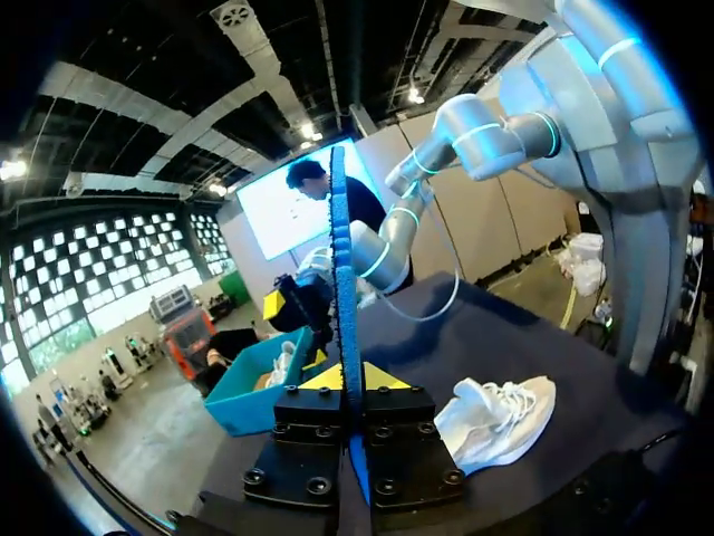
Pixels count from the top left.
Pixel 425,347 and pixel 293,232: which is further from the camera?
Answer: pixel 293,232
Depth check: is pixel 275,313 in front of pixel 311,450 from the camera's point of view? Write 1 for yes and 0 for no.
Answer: 0
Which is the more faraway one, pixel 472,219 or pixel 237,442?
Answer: pixel 472,219
